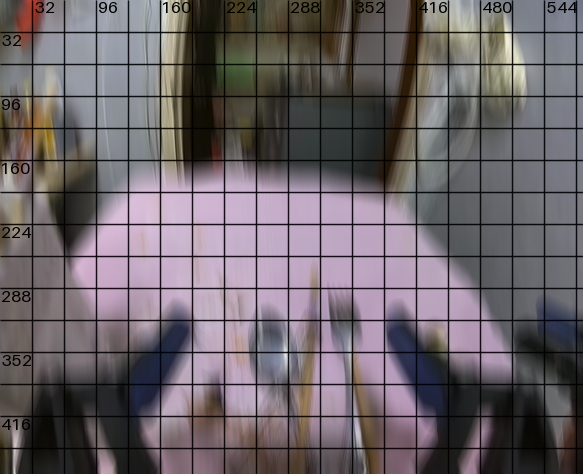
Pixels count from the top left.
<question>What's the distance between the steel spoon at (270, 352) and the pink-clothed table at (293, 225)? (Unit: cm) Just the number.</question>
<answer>18.1</answer>
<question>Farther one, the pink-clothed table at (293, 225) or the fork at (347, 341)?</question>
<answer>pink-clothed table</answer>
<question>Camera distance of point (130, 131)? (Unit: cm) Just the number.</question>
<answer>53.6</answer>
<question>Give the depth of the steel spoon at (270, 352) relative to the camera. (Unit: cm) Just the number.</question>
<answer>16.8</answer>
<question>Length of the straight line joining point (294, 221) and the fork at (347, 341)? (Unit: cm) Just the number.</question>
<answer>17.7</answer>
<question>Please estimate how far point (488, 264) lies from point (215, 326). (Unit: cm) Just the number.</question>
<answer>69.6</answer>
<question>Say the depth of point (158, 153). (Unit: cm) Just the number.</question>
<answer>59.7</answer>
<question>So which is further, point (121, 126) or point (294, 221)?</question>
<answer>point (121, 126)</answer>
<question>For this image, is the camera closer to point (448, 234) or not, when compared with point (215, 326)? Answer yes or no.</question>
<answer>no</answer>
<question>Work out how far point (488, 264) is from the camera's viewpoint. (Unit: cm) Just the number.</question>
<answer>54.7</answer>
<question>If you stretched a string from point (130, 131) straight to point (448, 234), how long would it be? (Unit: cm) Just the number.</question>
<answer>98.5</answer>
